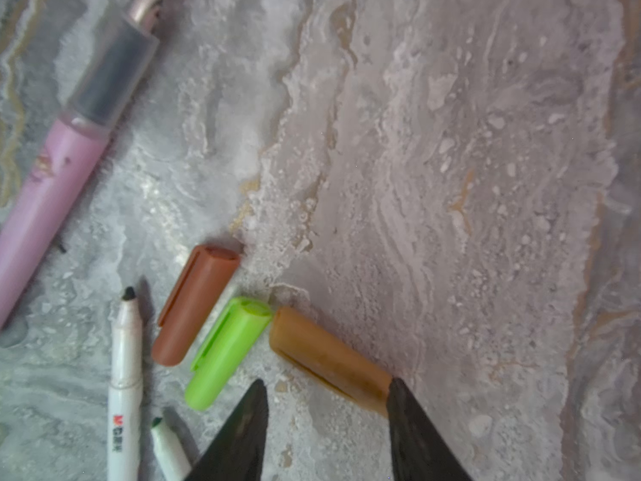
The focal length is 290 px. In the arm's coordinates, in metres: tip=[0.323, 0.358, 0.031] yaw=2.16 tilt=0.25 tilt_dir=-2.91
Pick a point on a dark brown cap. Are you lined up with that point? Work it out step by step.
Dark brown cap: at (211, 265)
Going straight down, the gripper lands at: (324, 385)
Offset right in the image ≈ -0.035 m
Offset up in the image ≈ 0.041 m
Image right, in the arm's axes = (cos(yaw), sin(yaw)) = (cos(2.16), sin(2.16)) = (-0.556, 0.831)
Image up, in the arm's axes = (-sin(yaw), cos(yaw)) = (-0.831, -0.556)
Move = offset right × image right + offset up × image up = -0.035 × (-0.556, 0.831) + 0.041 × (-0.831, -0.556) = (-0.015, -0.052) m
Target = tip + move = (0.323, 0.358) + (-0.015, -0.052) = (0.308, 0.306) m
Length of the move = √((-0.015)² + (-0.052)²) = 0.054 m
Lined up (within 0.02 m)? 0.054 ≥ 0.02, so no
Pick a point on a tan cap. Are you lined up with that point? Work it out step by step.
Tan cap: at (302, 341)
Going straight down, the gripper lands at: (324, 385)
Offset right in the image ≈ -0.007 m
Offset up in the image ≈ 0.016 m
Image right, in the arm's axes = (cos(yaw), sin(yaw)) = (cos(2.16), sin(2.16)) = (-0.556, 0.831)
Image up, in the arm's axes = (-sin(yaw), cos(yaw)) = (-0.831, -0.556)
Move = offset right × image right + offset up × image up = -0.007 × (-0.556, 0.831) + 0.016 × (-0.831, -0.556) = (-0.009, -0.015) m
Target = tip + move = (0.323, 0.358) + (-0.009, -0.015) = (0.314, 0.343) m
Length of the move = √((-0.009)² + (-0.015)²) = 0.017 m
Lined up (within 0.02 m)? 0.017 < 0.02, so yes
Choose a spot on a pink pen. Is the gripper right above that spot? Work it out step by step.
Pink pen: at (80, 133)
Going straight down, the gripper lands at: (324, 385)
Offset right in the image ≈ -0.066 m
Offset up in the image ≈ 0.076 m
Image right, in the arm's axes = (cos(yaw), sin(yaw)) = (cos(2.16), sin(2.16)) = (-0.556, 0.831)
Image up, in the arm's axes = (-sin(yaw), cos(yaw)) = (-0.831, -0.556)
Move = offset right × image right + offset up × image up = -0.066 × (-0.556, 0.831) + 0.076 × (-0.831, -0.556) = (-0.026, -0.097) m
Target = tip + move = (0.323, 0.358) + (-0.026, -0.097) = (0.297, 0.261) m
Length of the move = √((-0.026)² + (-0.097)²) = 0.100 m
Lined up (within 0.02 m)? 0.100 ≥ 0.02, so no
